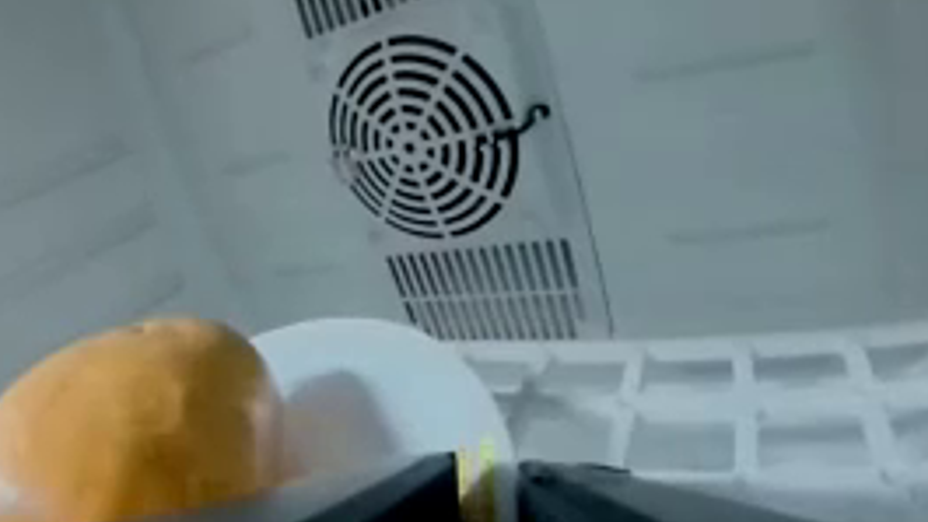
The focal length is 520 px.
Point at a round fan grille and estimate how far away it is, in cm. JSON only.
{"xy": [421, 117], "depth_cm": 18.5}
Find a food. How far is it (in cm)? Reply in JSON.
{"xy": [166, 415], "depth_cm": 10.6}
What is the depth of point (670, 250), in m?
0.18
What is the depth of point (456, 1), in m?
0.18
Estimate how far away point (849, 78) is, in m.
0.14
